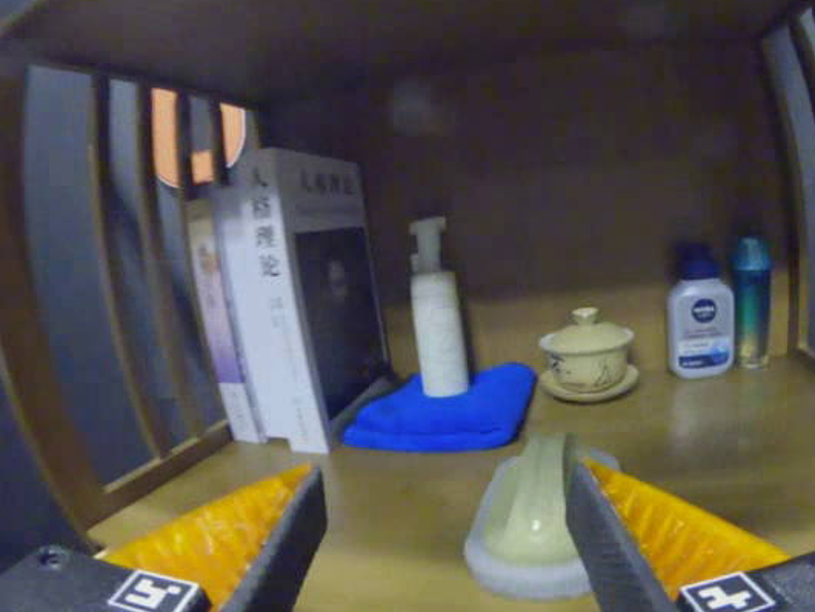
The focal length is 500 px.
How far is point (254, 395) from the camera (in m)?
0.383
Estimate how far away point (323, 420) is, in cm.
36.6
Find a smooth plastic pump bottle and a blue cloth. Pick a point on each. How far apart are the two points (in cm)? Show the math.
Smooth plastic pump bottle: pixel (432, 285), depth ≈ 44.9 cm
Blue cloth: pixel (412, 423), depth ≈ 36.7 cm
Difference across the image ≈ 12.2 cm
Depth difference = 44.9 - 36.7 = 8.2 cm
Total distance = √(difference across the image² + depth difference²) = √(12.2² + 8.2²) = 14.7 cm
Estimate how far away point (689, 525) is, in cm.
9.6
